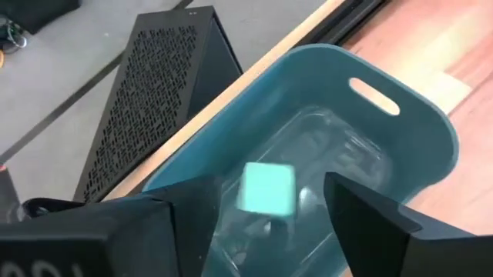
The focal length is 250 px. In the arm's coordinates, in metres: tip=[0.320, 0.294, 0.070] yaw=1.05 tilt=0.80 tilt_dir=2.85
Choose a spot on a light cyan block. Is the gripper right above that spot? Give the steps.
Light cyan block: at (267, 188)
Where the gripper would land: (282, 201)
Offset right in the picture ≈ -0.008 m
Offset up in the picture ≈ 0.007 m
Picture right, in the arm's axes = (cos(yaw), sin(yaw)) = (cos(1.05), sin(1.05)) = (0.498, 0.867)
Picture up, in the arm's axes = (-sin(yaw), cos(yaw)) = (-0.867, 0.498)
Move = offset right · picture right + offset up · picture up = -0.008 · (0.498, 0.867) + 0.007 · (-0.867, 0.498) = (-0.010, -0.003) m
Target = tip + move = (0.320, 0.294) + (-0.010, -0.003) = (0.310, 0.291) m
Length of the move = √((-0.010)² + (-0.003)²) = 0.010 m
Lined up (within 0.02 m)? 0.010 < 0.02, so yes
